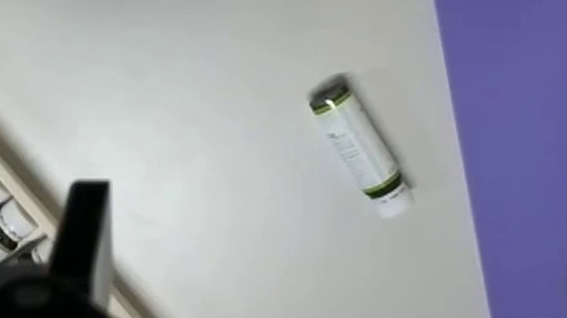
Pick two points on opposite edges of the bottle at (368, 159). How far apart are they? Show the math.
Physical span ≈ 8.8 cm
Opposite edges: (322, 84), (401, 211)
Span in pixels = sqrt((401 - 322)^2 + (211 - 84)^2) = 150 px
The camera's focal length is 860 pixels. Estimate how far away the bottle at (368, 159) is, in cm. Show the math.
Distance from the camera = focal length * physical span / span in pixels = 860 * 8.8 / 150 = 50.5 cm
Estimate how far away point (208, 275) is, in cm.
50.3
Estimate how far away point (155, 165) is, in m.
0.494
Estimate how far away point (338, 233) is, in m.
0.504
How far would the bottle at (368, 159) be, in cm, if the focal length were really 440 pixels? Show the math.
Distance from the camera = focal length * physical span / span in pixels = 440 * 8.8 / 150 = 25.8 cm
